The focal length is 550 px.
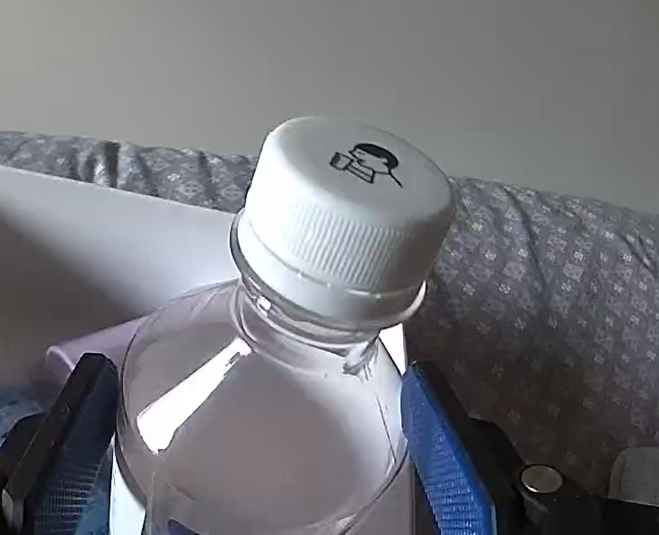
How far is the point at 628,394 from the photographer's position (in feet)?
1.274

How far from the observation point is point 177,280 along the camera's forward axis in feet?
0.936

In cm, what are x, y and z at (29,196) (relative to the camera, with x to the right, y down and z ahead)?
(-15.3, -3.5, 25.1)

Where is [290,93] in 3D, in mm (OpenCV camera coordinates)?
(-67, -316, 970)

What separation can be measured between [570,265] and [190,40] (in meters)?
0.726

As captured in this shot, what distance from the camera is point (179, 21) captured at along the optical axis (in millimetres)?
851

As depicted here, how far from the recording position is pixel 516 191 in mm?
571

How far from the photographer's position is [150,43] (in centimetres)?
87.0

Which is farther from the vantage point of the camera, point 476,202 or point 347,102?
point 347,102

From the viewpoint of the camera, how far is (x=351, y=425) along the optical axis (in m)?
0.104

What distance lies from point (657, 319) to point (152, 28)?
86.8 centimetres

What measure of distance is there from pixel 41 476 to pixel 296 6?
924 millimetres

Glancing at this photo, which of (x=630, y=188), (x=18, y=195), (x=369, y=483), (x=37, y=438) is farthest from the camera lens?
(x=630, y=188)

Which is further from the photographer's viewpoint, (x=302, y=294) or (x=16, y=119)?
(x=16, y=119)

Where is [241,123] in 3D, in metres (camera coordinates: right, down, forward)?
(-0.163, -0.269, 0.996)

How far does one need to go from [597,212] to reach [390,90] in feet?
1.719

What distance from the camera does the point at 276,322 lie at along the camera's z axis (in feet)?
0.301

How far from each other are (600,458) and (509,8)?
2.705 ft

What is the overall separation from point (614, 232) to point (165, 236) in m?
0.487

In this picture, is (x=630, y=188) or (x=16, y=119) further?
(x=630, y=188)

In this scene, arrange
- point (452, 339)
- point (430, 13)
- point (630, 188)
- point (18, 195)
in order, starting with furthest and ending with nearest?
point (630, 188) → point (430, 13) → point (452, 339) → point (18, 195)

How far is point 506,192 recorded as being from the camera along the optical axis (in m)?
0.557

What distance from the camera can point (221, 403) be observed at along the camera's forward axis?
0.098 m
